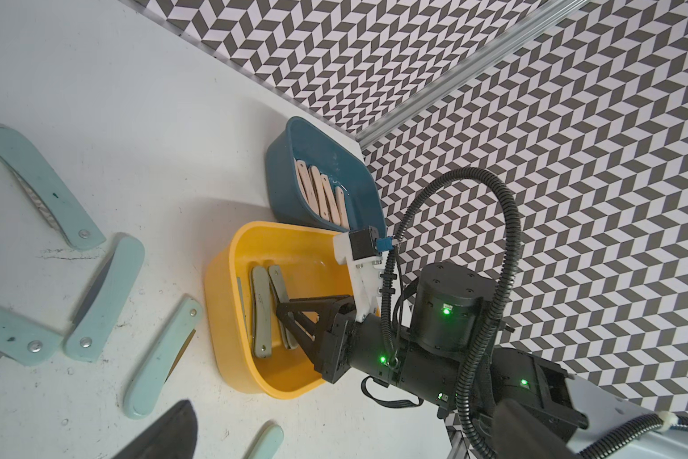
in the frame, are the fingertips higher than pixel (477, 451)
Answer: Yes.
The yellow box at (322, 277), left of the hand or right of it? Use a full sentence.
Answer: To grasp the yellow box, the jaws have to slide left.
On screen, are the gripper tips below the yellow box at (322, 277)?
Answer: Yes.
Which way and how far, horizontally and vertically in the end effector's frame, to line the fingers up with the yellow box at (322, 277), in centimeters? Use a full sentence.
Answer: Move the gripper 1 cm to the left and 18 cm down.
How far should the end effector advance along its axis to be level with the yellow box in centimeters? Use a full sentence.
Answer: In the gripper's forward direction, the gap from the tips to the yellow box measures 34 cm.
